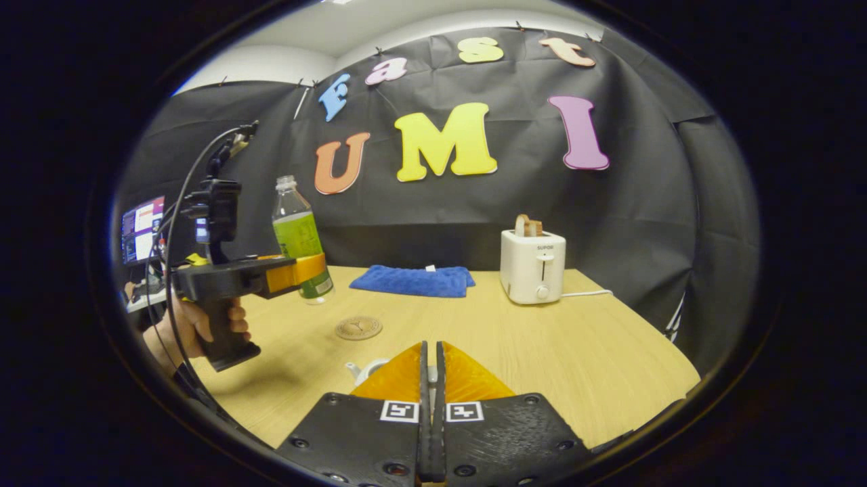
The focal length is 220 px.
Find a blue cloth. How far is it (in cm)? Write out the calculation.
Position in the image: (412, 280)
Edges: (354, 280), (474, 282)
Size in pixels = √((474 − 354)² + (282 − 280)²) = 120 px
Real size ≈ 36.9 cm
Depth = focal length × real size ÷ size in pixels = 220 × 36.9 ÷ 120 = 67.7 cm
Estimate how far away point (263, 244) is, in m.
1.053
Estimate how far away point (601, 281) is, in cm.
60.1
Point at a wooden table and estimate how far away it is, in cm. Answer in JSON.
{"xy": [474, 325], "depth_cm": 40.3}
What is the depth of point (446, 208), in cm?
73.9
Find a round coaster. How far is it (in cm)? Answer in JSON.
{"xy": [358, 328], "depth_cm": 39.5}
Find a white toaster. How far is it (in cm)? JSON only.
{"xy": [532, 266], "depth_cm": 43.8}
